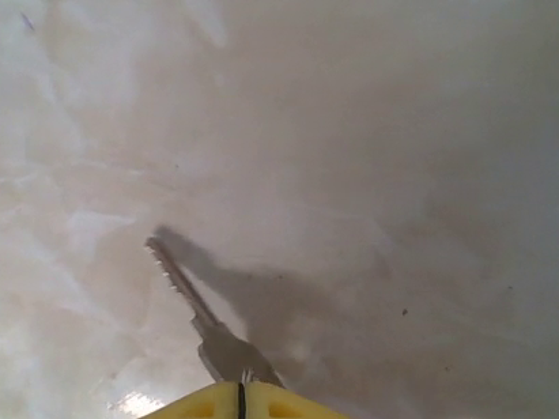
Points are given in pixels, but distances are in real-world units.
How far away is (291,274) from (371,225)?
0.070 feet

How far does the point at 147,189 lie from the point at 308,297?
0.049 meters

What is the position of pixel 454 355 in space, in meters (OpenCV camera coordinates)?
(0.036, 0.030, 0.112)

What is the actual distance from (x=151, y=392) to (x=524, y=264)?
0.093m

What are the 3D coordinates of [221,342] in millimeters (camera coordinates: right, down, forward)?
(-14, 32, 129)

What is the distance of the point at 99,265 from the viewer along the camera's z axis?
0.462 ft

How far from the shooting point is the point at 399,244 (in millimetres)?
115

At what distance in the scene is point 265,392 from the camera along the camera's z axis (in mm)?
85

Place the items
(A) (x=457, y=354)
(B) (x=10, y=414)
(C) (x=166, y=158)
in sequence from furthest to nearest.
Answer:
(B) (x=10, y=414)
(C) (x=166, y=158)
(A) (x=457, y=354)

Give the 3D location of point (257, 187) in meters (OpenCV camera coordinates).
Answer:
(-0.005, -0.005, 0.125)

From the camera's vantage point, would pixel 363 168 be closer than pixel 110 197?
Yes

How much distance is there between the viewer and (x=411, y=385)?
11.5cm

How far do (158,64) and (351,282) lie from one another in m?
0.071

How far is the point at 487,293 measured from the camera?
0.110m

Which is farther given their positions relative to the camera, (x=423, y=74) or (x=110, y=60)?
(x=110, y=60)

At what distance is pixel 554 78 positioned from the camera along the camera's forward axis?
105mm

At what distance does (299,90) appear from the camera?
121 mm

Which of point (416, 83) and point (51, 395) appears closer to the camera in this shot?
point (416, 83)

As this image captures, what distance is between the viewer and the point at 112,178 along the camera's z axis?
139 millimetres

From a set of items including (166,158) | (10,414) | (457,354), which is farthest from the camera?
(10,414)

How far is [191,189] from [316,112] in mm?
36

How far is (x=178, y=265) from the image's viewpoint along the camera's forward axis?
133 mm
